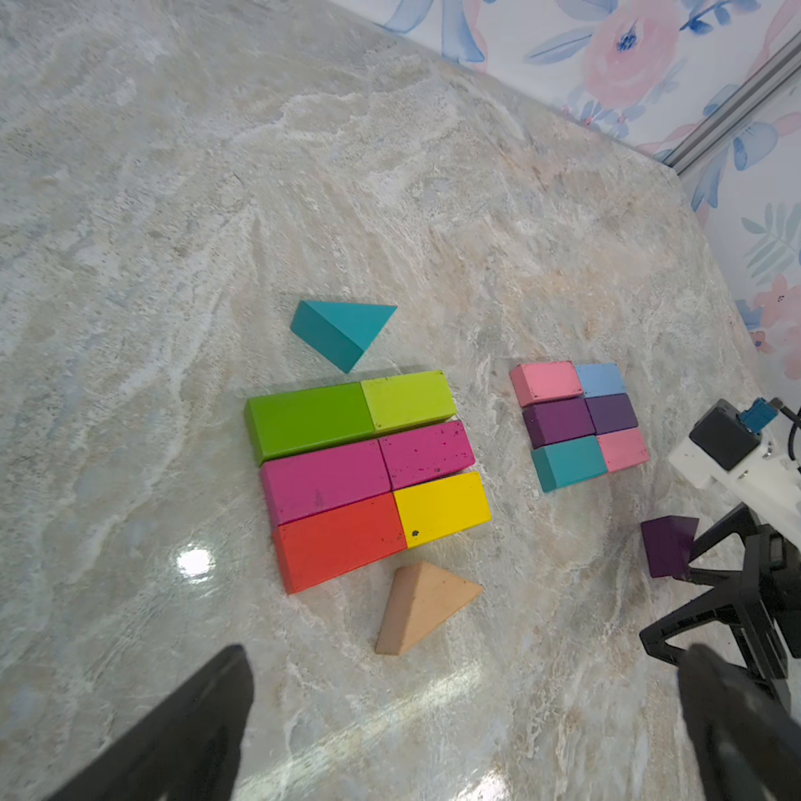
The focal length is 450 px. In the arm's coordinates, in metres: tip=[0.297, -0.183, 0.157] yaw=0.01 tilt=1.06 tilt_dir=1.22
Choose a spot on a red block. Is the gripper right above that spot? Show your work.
Red block: pixel (346, 538)
Going straight down, the gripper lands at: (297, 660)
Error right in the image ≈ 0.011 m
Error up in the image ≈ 0.050 m
Image right, in the arm's axes = (cos(yaw), sin(yaw)) = (cos(0.01), sin(0.01)) = (1.000, 0.010)
Image up, in the arm's axes = (-sin(yaw), cos(yaw)) = (-0.010, 1.000)
Move = error right × image right + error up × image up = 0.011 × (1.000, 0.010) + 0.050 × (-0.010, 1.000) = (0.010, 0.050) m
Goal = tip + move = (0.297, -0.183) + (0.010, 0.050) = (0.307, -0.133) m
Length of the move = √(0.010² + 0.050²) = 0.051 m
Lined up (within 0.02 m)? 0.051 ≥ 0.02, so no
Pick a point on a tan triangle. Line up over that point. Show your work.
Tan triangle: pixel (431, 593)
Going straight down, the gripper lands at: (297, 660)
Error right in the image ≈ 0.052 m
Error up in the image ≈ 0.027 m
Image right, in the arm's axes = (cos(yaw), sin(yaw)) = (cos(0.01), sin(0.01)) = (1.000, 0.010)
Image up, in the arm's axes = (-sin(yaw), cos(yaw)) = (-0.010, 1.000)
Move = error right × image right + error up × image up = 0.052 × (1.000, 0.010) + 0.027 × (-0.010, 1.000) = (0.052, 0.028) m
Goal = tip + move = (0.297, -0.183) + (0.052, 0.028) = (0.349, -0.155) m
Length of the move = √(0.052² + 0.028²) = 0.059 m
Lined up before moving (within 0.02 m)? 0.059 ≥ 0.02, so no
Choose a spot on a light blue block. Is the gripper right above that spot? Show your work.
Light blue block: pixel (338, 329)
Going straight down, the gripper lands at: (297, 660)
Error right in the image ≈ -0.011 m (as if seen from straight overhead; perspective puts the point's pixel right of the landing spot)
Error up in the image ≈ 0.150 m
Image right, in the arm's axes = (cos(yaw), sin(yaw)) = (cos(0.01), sin(0.01)) = (1.000, 0.010)
Image up, in the arm's axes = (-sin(yaw), cos(yaw)) = (-0.010, 1.000)
Move = error right × image right + error up × image up = -0.011 × (1.000, 0.010) + 0.150 × (-0.010, 1.000) = (-0.012, 0.150) m
Goal = tip + move = (0.297, -0.183) + (-0.012, 0.150) = (0.285, -0.033) m
Length of the move = √((-0.012)² + 0.150²) = 0.150 m
Lined up (within 0.02 m)? 0.150 ≥ 0.02, so no
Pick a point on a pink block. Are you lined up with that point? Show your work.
Pink block: pixel (426, 454)
Going straight down, the gripper lands at: (297, 660)
Error right in the image ≈ 0.053 m
Error up in the image ≈ 0.099 m
Image right, in the arm's axes = (cos(yaw), sin(yaw)) = (cos(0.01), sin(0.01)) = (1.000, 0.010)
Image up, in the arm's axes = (-sin(yaw), cos(yaw)) = (-0.010, 1.000)
Move = error right × image right + error up × image up = 0.053 × (1.000, 0.010) + 0.099 × (-0.010, 1.000) = (0.052, 0.100) m
Goal = tip + move = (0.297, -0.183) + (0.052, 0.100) = (0.349, -0.083) m
Length of the move = √(0.052² + 0.100²) = 0.113 m
Lined up (within 0.02 m)? 0.113 ≥ 0.02, so no
